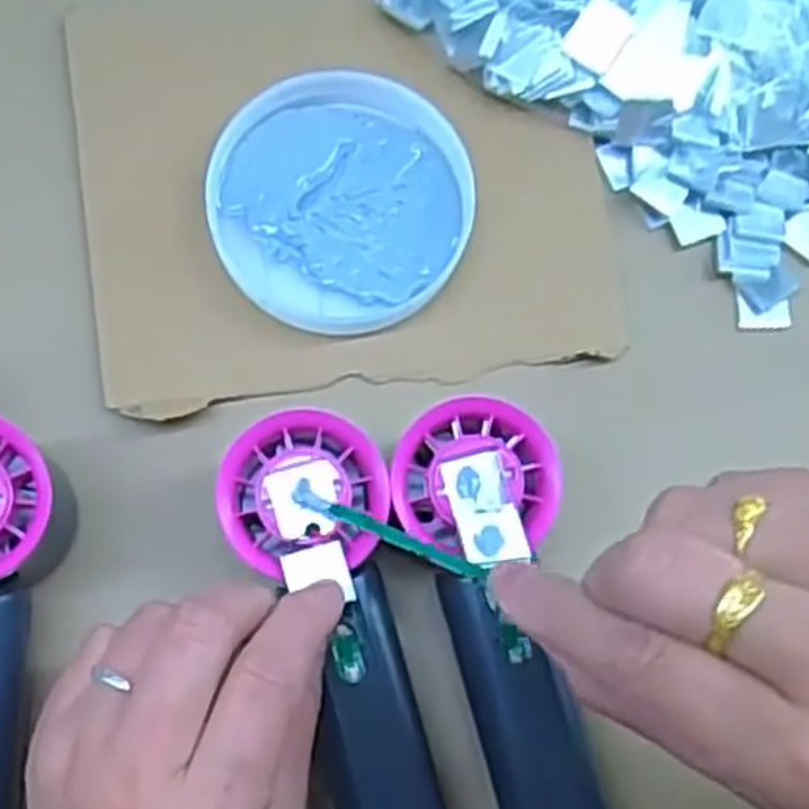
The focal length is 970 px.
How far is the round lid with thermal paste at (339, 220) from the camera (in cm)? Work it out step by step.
Opposite edges: (204, 203), (476, 203)
Actual size ≈ 10.6 cm
Apparent size = 476 − 204 = 272 px
Distance = focal length × actual size / apparent size = 970 × 10.6 / 272 = 37.8 cm
